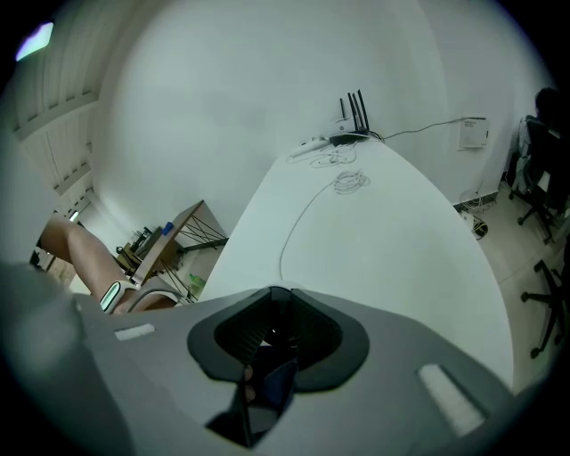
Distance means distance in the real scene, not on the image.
Any idea how far the spot at pixel [203, 192] is from the spot at pixel [406, 214]? 58.1 inches
how far behind the spot at pixel [406, 214], depth-wise, is the spot at pixel [217, 207]? 43.9 inches
Which is the more faraway one, the spot at pixel [394, 179] or the spot at pixel [245, 197]? the spot at pixel [245, 197]
Let me know the depth of the spot at pixel [247, 186]. 43.3 inches
Less than 24 inches from the camera: is that where the spot at pixel [246, 197] is? no
need distance the spot at pixel [247, 186] to the spot at pixel [246, 197] 4.5 inches
